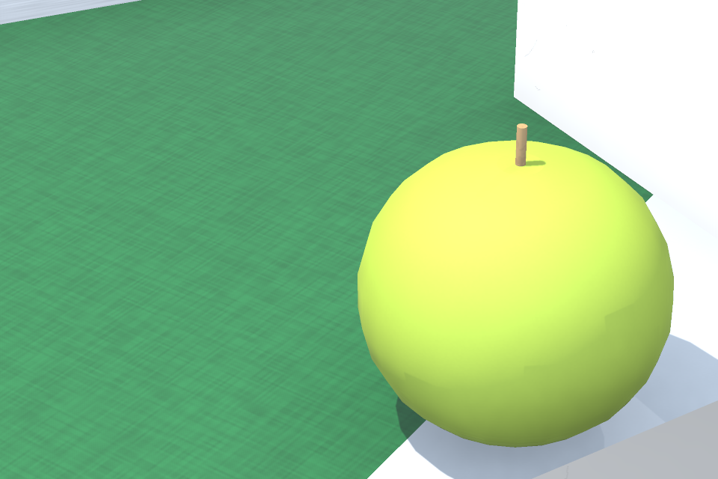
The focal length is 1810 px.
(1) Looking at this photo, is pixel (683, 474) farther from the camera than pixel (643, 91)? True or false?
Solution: false
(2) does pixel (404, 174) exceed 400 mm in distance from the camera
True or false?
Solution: true
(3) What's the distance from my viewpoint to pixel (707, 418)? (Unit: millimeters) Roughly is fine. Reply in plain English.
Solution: Approximately 407 mm.
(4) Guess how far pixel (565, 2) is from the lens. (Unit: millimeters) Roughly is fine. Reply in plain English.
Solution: I'd estimate 582 mm.
